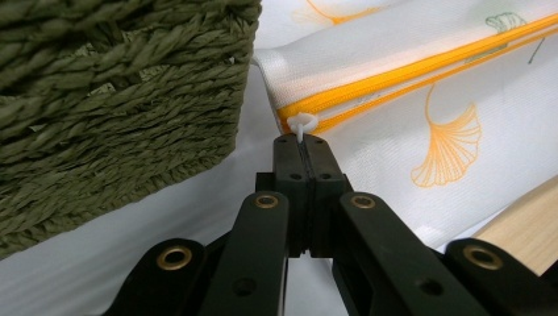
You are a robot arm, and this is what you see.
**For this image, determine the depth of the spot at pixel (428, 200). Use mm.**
134 mm

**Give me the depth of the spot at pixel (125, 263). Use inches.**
4.6 in

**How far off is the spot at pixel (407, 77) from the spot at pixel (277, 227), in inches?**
4.5 in

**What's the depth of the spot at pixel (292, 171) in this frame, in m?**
0.084 m

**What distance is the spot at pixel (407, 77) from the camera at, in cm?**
14.1 cm

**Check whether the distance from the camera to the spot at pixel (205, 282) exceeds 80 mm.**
no

